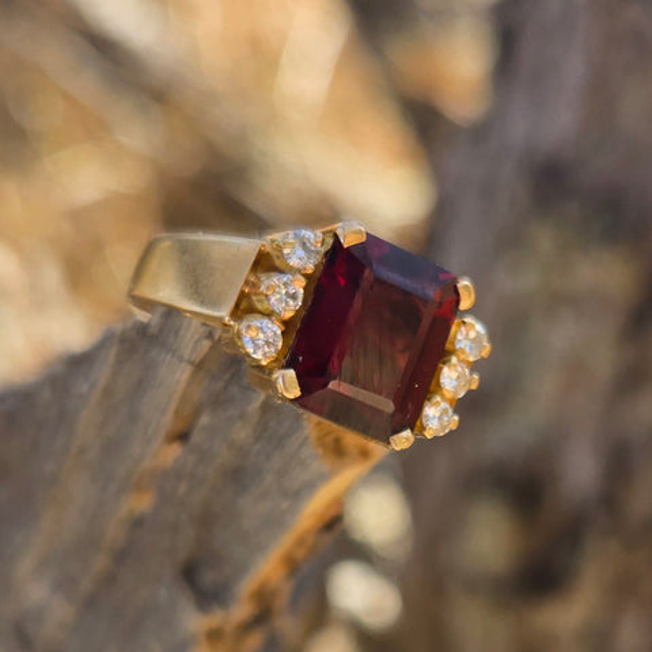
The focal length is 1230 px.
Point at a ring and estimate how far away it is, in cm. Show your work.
Position in the image: (330, 322)
Opposite edges: (143, 254), (477, 379)
Apparent size = sqrt((477 - 143)^2 + (379 - 254)^2) = 357 px
Real size ≈ 1.9 cm
Depth = focal length * real size / apparent size = 1230 * 1.9 / 357 = 6.5 cm
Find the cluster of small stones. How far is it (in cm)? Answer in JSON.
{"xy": [279, 292], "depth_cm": 6.5}
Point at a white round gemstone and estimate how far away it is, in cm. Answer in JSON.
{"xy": [260, 337], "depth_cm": 6.4}
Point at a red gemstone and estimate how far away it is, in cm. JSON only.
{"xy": [374, 337], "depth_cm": 6.5}
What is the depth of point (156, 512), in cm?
7.6
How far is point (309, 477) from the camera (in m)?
0.070
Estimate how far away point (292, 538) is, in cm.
7.4
